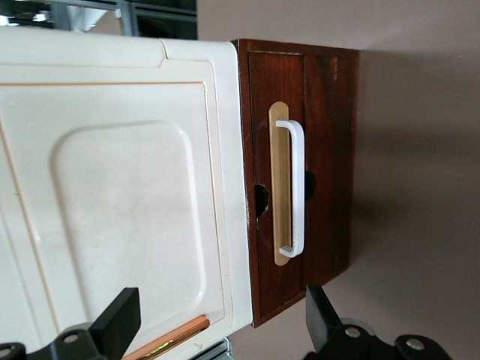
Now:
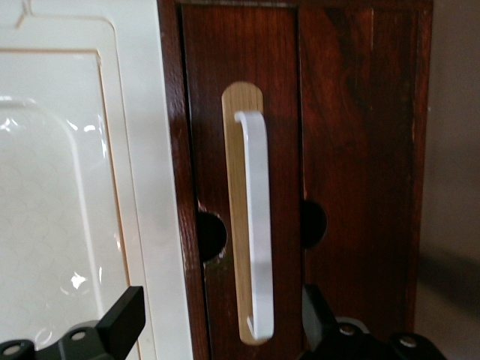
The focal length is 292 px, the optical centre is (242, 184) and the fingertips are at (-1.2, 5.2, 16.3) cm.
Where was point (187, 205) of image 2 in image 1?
[250, 181]
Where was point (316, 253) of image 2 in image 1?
[311, 203]
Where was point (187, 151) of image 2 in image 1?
[251, 146]
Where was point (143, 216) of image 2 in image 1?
[226, 191]
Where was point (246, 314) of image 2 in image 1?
[279, 246]
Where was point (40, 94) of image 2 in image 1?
[170, 112]
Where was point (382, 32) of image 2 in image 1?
[339, 70]
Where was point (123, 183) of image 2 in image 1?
[216, 170]
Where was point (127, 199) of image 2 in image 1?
[217, 181]
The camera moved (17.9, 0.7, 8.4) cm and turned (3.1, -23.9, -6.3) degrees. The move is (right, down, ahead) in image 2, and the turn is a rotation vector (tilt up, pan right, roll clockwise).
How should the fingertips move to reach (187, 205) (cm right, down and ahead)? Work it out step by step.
Same point in image 1: (250, 181)
Lens distortion: small
Without the rotation = (250, 181) rotated by (-3.1, 23.9, 6.3) degrees = (380, 206)
Parallax in x = 380 - 187 = 193 px
Pixels from centre = 380 - 242 = 138 px
Depth = (focal length * move right - pixels from centre * move ahead) / parallax = (292 * 17.9 - 138 * 8.4) / 193 = (5226.8 - 1159.2) / 193 = 4067.6 / 193 = 21.1 cm
Right of the camera = (x - centre x) * depth / focal length = (187 - 242) * 21.1 / 292 = -4.0 cm
Down from the camera = (y - centre y) * depth / focal length = (205 - 184) * 21.1 / 292 = 1.5 cm
Offset = (right, down, depth) - fingertips = (-4.0, 1.5, 21.1) - (-1.2, 5.2, 16.3) = (-2.8, -3.7, 4.8) cm
Would the fingertips close on that exact spot? no
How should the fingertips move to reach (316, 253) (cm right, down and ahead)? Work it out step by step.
Same point in image 1: (311, 203)
Lens distortion: small
Without the rotation = (311, 203) rotated by (-3.1, 23.9, 6.3) degrees = (460, 242)
Parallax in x = 460 - 316 = 144 px
Pixels from centre = 460 - 242 = 218 px
Depth = (focal length * move right - pixels from centre * move ahead) / parallax = (292 * 17.9 - 218 * 8.4) / 144 = (5226.8 - 1831.2) / 144 = 3395.6 / 144 = 23.6 cm
Right of the camera = (x - centre x) * depth / focal length = (316 - 242) * 23.6 / 292 = 6.0 cm
Down from the camera = (y - centre y) * depth / focal length = (253 - 184) * 23.6 / 292 = 5.6 cm
Offset = (right, down, depth) - fingertips = (6.0, 5.6, 23.6) - (-1.2, 5.2, 16.3) = (7.2, 0.4, 7.3) cm
Would the fingertips close on that exact spot? no
